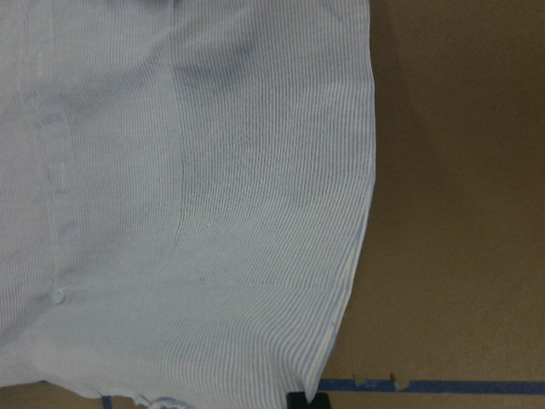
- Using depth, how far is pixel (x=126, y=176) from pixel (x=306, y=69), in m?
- 0.167 metres
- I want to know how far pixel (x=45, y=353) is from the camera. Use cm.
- 27.8 centimetres
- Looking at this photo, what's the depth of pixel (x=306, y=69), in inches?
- 10.9 inches
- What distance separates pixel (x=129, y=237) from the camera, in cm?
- 31.8 centimetres
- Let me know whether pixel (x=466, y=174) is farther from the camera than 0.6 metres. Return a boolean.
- false
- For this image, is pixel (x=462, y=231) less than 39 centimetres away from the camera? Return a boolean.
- true
